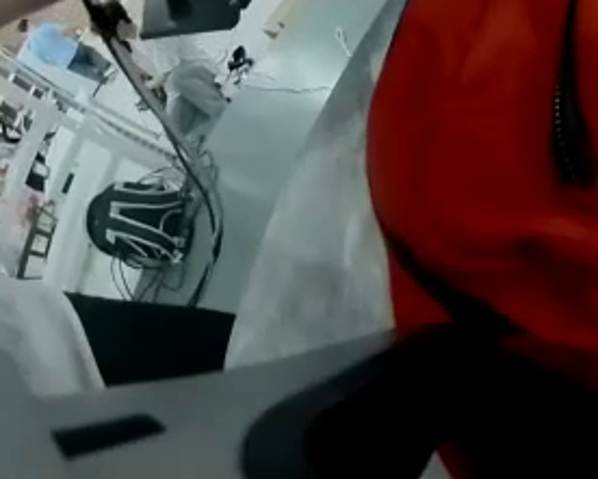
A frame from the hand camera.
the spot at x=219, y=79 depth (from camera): 2.30 meters
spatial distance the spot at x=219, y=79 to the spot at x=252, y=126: 1.06 meters
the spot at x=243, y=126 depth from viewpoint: 1.57 meters
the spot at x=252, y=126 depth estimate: 1.52 meters
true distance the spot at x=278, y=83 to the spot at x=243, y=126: 0.26 meters
